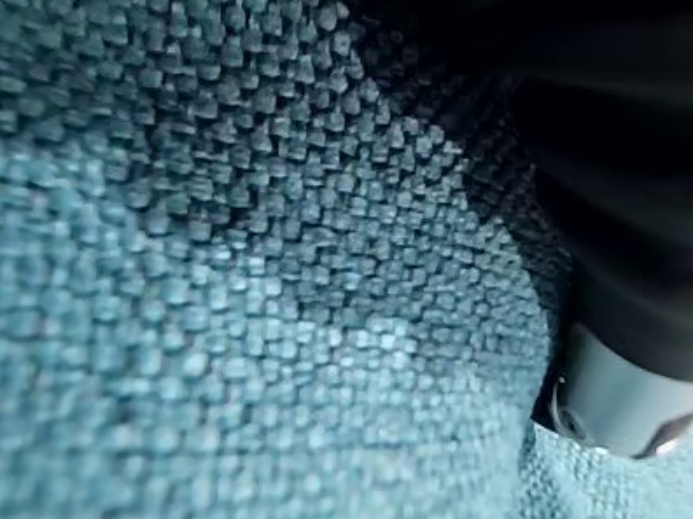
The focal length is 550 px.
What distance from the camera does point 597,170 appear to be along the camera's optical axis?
6.4 cm

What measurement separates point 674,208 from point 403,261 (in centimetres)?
3.2

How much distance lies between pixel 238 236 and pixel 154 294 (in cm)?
1.1

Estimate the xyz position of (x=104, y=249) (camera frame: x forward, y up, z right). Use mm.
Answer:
(66, 1, -26)

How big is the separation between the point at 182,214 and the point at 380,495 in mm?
42

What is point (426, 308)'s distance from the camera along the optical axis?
0.068 m

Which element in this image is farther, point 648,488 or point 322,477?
point 648,488

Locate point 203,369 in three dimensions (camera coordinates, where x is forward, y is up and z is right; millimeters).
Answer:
(65, -13, -16)

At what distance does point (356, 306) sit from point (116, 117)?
3.5 cm

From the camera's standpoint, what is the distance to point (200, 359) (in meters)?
0.065

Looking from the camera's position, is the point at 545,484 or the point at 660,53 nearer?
the point at 660,53

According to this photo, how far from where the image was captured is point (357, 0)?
0.222 ft

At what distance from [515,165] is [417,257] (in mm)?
18

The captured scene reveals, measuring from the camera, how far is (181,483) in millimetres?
59

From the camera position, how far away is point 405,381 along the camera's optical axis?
6.8 cm

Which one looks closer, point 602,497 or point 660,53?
point 660,53

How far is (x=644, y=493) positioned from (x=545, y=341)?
41 millimetres

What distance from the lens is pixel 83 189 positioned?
0.222ft

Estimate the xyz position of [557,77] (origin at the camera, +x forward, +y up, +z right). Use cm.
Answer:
(6.3, 2.1, 2.5)

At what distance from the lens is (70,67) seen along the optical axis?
71 mm

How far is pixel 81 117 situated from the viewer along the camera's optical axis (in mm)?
69
